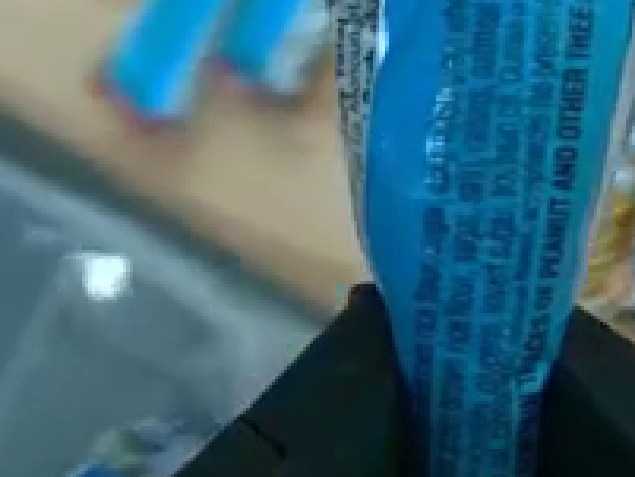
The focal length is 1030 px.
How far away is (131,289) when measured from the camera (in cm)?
36.2

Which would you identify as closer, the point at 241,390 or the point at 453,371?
the point at 453,371

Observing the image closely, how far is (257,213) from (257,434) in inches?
10.83

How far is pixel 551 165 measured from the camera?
8.1 cm

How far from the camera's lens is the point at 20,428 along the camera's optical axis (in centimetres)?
37.7

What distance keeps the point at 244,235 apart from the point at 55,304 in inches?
3.07

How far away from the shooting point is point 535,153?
0.265 feet

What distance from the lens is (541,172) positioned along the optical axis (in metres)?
0.081

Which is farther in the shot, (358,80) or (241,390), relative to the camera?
(241,390)

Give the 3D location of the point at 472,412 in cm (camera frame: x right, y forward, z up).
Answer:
(1.3, 8.6, -1.4)

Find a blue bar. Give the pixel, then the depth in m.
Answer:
(488,14), 0.079 m

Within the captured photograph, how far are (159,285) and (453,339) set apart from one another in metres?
0.280

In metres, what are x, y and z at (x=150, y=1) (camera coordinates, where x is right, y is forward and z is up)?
(-0.056, 0.350, 0.081)

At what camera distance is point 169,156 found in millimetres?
365

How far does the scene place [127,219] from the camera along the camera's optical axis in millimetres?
369

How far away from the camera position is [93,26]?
388 millimetres

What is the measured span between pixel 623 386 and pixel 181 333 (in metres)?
0.279
